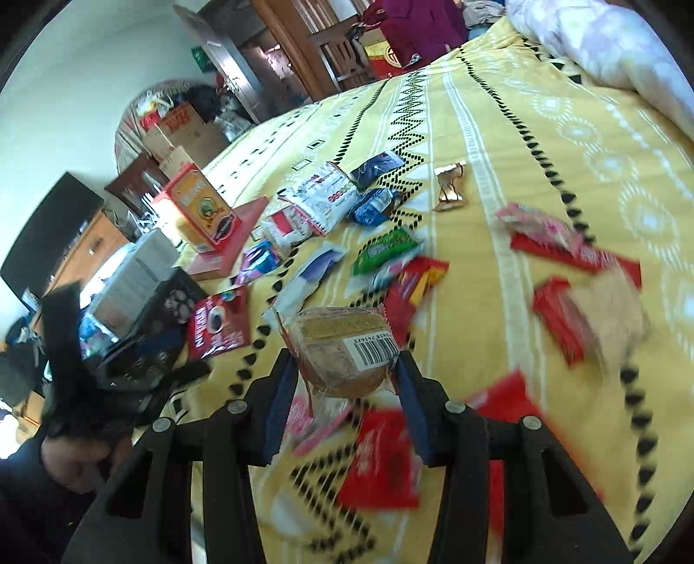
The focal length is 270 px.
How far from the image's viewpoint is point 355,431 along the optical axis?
0.161 metres

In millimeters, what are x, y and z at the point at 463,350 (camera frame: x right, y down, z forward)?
(81, 42, 167)

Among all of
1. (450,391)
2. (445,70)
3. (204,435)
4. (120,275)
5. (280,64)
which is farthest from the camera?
(280,64)

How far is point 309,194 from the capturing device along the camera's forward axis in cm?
31.3

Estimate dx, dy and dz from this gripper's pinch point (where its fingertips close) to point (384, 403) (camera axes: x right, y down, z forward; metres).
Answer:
(0.025, 0.040, 0.037)

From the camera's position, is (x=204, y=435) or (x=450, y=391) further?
(x=450, y=391)

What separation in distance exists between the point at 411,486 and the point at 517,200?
26.7 cm

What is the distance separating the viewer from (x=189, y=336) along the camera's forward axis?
30.2 cm

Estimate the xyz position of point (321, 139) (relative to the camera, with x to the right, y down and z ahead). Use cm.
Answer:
(-5.7, -35.4, 56.1)

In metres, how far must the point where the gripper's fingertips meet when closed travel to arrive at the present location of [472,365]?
0.089

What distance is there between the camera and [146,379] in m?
0.138

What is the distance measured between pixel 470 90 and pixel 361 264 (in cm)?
55.3

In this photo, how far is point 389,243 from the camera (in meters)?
0.249

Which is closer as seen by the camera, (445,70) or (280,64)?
(445,70)

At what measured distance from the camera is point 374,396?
0.172 metres

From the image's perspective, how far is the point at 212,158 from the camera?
1.557 meters

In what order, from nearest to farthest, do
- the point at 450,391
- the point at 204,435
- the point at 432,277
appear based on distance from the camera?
the point at 204,435 → the point at 450,391 → the point at 432,277

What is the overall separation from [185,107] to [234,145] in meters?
0.975

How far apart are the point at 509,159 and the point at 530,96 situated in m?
0.249

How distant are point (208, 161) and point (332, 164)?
1674 mm

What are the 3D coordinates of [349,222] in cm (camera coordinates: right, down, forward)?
(0.5, -8.2, 32.1)

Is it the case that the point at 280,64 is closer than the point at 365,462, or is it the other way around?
the point at 365,462

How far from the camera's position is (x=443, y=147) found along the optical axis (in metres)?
0.338

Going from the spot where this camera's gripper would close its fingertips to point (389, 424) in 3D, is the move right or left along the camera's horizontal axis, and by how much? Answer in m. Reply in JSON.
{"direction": "right", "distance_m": 0.025}

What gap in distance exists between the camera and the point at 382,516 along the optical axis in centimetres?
10.7

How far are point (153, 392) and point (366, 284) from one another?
0.195 meters

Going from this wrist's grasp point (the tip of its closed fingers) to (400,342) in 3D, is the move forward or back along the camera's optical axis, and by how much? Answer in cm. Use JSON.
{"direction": "forward", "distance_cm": 6.1}
